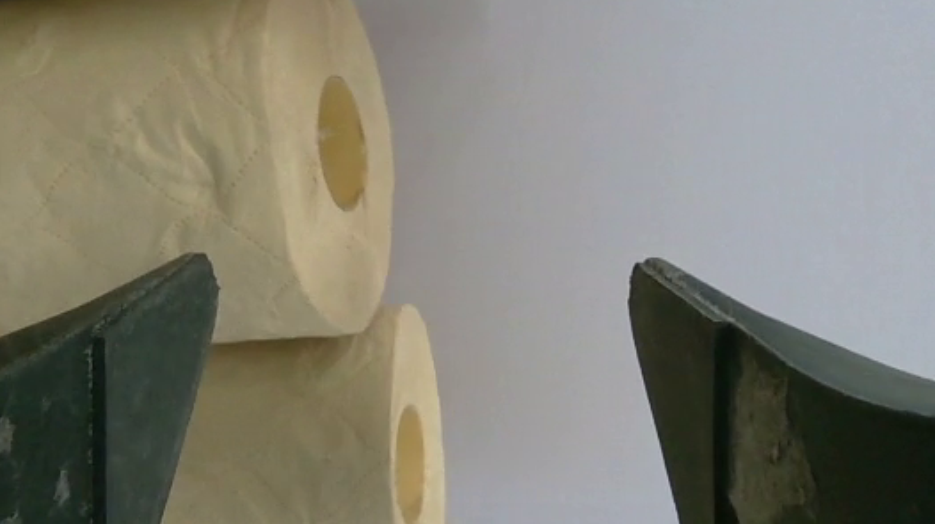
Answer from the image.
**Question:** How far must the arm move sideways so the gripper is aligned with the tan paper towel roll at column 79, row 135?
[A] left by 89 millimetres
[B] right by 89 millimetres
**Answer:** [A]

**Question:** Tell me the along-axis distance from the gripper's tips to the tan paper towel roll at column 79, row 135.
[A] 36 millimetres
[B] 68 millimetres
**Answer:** [A]

